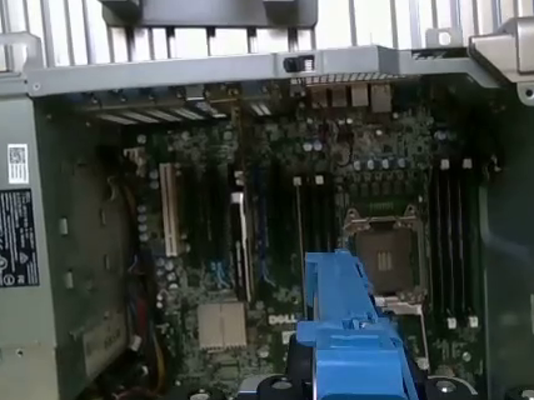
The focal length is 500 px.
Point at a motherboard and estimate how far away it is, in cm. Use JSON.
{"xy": [367, 169], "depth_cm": 46.7}
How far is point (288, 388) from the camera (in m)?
0.12
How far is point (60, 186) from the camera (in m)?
0.35
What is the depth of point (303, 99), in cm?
45.5
